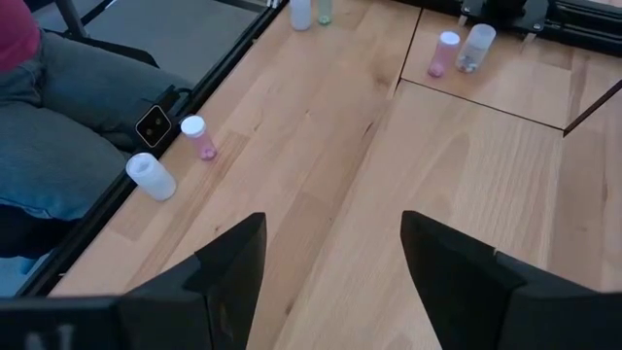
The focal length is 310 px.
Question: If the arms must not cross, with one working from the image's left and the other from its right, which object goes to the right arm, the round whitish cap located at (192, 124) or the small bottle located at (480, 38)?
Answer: the small bottle

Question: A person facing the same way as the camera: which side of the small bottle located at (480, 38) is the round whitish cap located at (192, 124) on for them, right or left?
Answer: left

